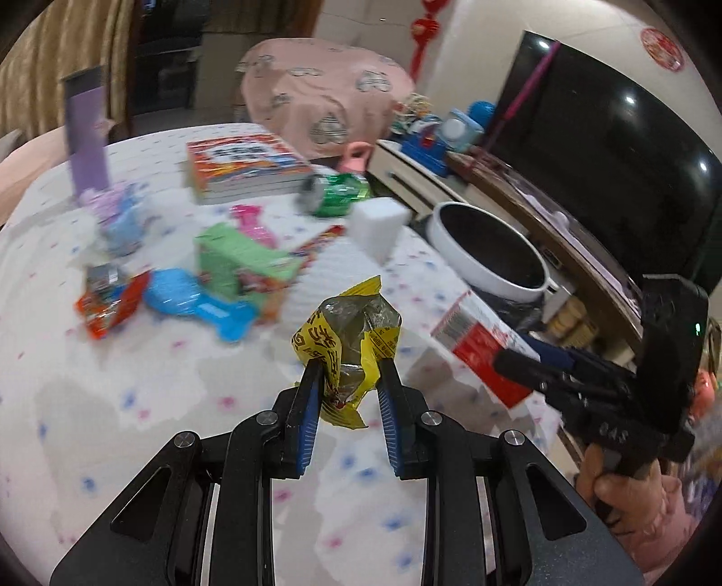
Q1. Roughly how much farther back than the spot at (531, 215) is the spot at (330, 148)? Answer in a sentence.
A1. The depth offset of the spot at (330, 148) relative to the spot at (531, 215) is 56.2 cm.

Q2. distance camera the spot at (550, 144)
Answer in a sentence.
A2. The spot at (550, 144) appears at a camera distance of 79.1 cm.

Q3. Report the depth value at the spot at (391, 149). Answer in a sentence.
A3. Looking through the camera, the spot at (391, 149) is about 128.0 cm away.

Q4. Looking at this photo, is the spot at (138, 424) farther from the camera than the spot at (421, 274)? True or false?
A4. False.

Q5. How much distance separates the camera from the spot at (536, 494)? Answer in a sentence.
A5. The estimated depth of the spot at (536, 494) from the camera is 4.3 cm.

